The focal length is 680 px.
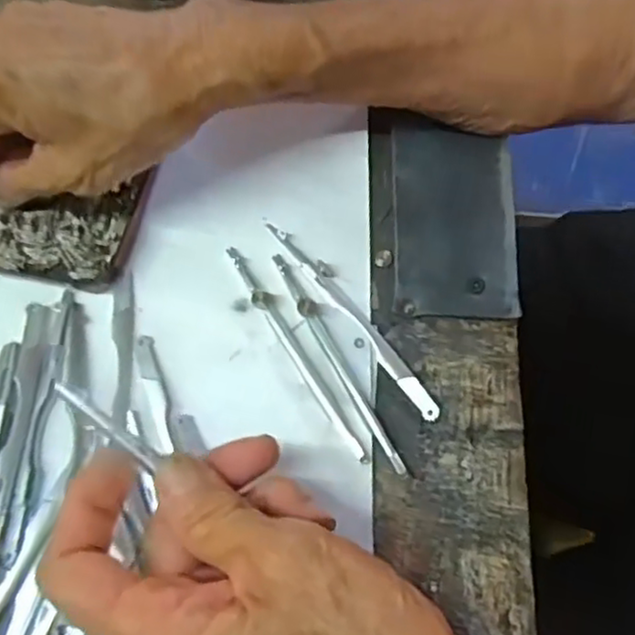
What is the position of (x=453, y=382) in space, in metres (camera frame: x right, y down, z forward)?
(0.054, 0.025, 0.266)

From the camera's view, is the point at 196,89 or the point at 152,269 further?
the point at 152,269

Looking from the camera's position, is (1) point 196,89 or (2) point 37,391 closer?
(1) point 196,89

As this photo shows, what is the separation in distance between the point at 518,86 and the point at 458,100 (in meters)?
0.025

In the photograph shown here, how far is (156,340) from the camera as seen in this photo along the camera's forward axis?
0.892ft

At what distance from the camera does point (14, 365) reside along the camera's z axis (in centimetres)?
26.3

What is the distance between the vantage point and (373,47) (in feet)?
0.813

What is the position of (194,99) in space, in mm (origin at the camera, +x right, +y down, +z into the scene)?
(-41, -73, 230)

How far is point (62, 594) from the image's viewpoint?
0.174m

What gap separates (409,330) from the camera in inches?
10.72

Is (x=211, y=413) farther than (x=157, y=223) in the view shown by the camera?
No

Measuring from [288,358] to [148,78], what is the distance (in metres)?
0.112

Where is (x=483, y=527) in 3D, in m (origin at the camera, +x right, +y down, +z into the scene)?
(0.060, 0.076, 0.245)

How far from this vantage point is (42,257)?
0.933 ft

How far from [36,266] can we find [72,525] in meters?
0.130

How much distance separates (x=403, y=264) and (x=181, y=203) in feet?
0.320

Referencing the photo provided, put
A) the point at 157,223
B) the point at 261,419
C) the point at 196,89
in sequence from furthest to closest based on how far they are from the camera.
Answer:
the point at 157,223
the point at 261,419
the point at 196,89

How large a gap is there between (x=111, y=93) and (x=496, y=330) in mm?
166

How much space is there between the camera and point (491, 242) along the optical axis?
0.913 feet

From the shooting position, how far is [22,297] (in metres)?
0.274

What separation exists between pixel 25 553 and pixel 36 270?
0.358 ft

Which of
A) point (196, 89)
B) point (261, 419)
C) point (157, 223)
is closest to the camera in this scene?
point (196, 89)

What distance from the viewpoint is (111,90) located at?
226 millimetres
